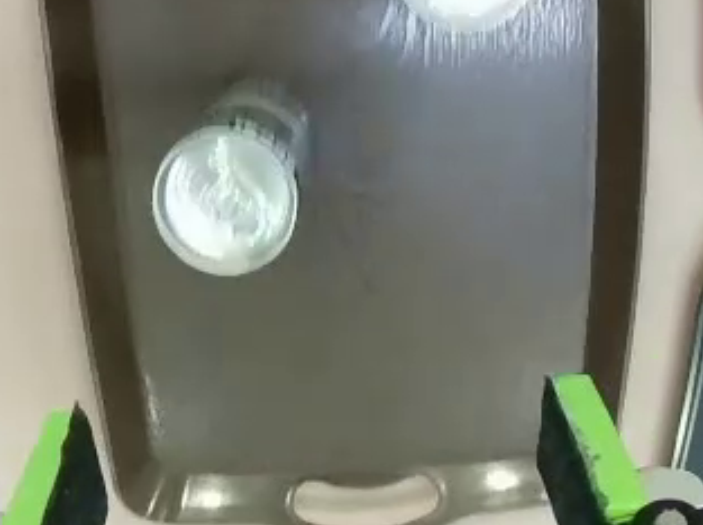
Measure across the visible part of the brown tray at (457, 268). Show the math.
Actual size ~ 28.7 cm
Edge pixels: (63, 164), (644, 122)
Apparent size = sqrt((644 - 63)**2 + (164 - 122)**2) = 583 px
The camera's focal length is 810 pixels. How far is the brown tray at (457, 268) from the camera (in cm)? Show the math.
Distance from the camera = focal length * actual size / apparent size = 810 * 28.7 / 583 = 39.9 cm
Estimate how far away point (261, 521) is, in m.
0.448
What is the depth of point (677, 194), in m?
0.397
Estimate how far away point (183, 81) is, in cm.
39.1
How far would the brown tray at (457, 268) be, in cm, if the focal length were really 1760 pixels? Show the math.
Distance from the camera = focal length * actual size / apparent size = 1760 * 28.7 / 583 = 86.6 cm
